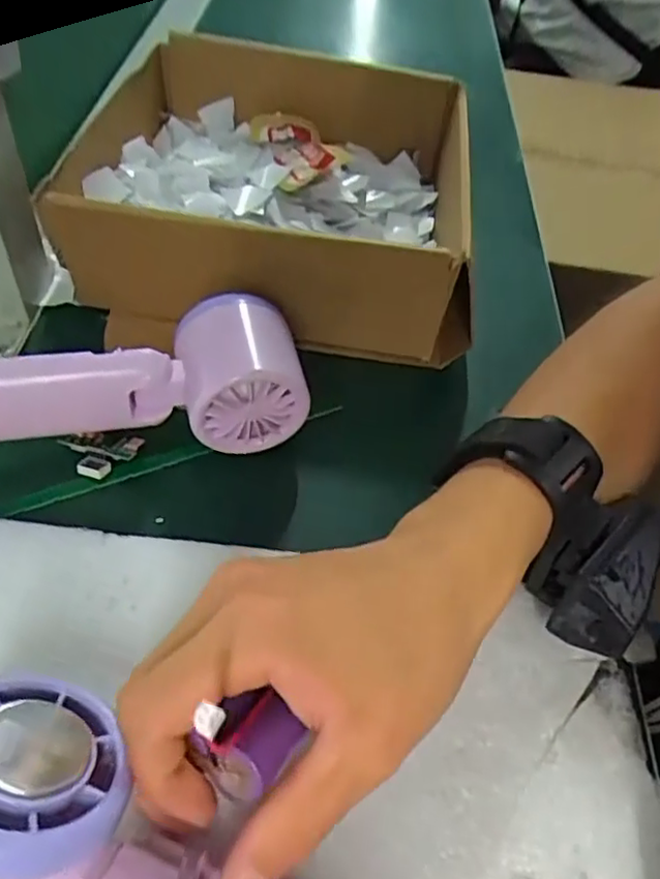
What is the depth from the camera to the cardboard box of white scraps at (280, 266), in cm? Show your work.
Opposite edges: (35, 200), (470, 200)
Actual span parallel to the image plane ≈ 27.1 cm
Span in the image = 470 - 35 = 435 px
Focal length ≈ 670 px
Depth = focal length * actual span / span in the image = 670 * 27.1 / 435 = 41.7 cm
